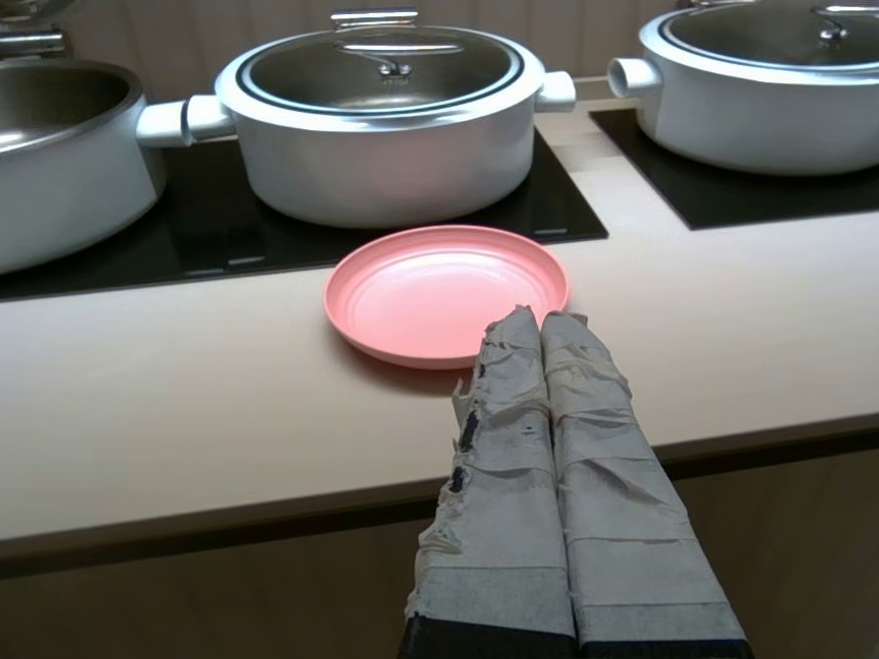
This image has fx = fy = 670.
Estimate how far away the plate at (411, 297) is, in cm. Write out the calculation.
True size ≈ 19.4 cm
Endpoints: (323, 297), (569, 297)
Size in the image = 569 − 323 = 246 px
Distance from the camera = focal length × true size / size in the image = 670 × 19.4 / 246 = 52.8 cm
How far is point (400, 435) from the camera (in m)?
0.441
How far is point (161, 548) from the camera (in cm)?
40.5
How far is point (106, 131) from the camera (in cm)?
60.3
